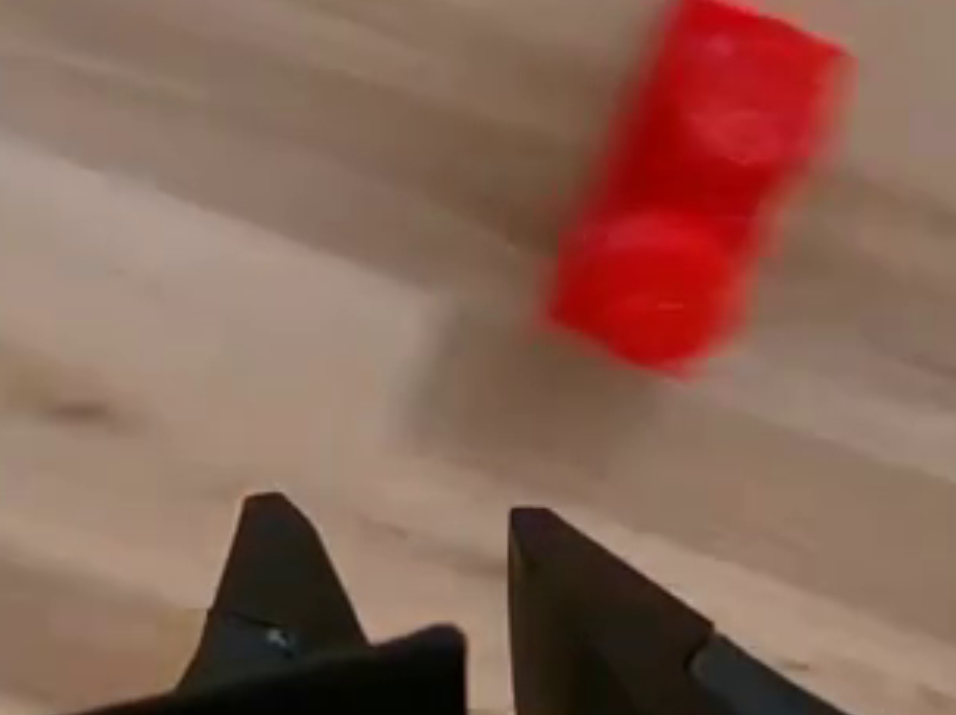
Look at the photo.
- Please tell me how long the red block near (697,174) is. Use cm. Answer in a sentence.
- Taking its longest dimension, the red block near (697,174) measures about 6.0 cm.
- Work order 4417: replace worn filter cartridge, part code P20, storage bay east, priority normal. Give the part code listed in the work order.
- P20
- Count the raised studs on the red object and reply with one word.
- Two
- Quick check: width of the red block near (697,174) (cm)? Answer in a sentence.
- To grasp the red block near (697,174), the gripper must open about 2.9 cm.
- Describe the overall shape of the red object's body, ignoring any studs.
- Its body is a rectangular block.
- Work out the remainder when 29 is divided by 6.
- The remainder is 5
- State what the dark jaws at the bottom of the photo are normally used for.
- They are used for gripping and picking up objects.
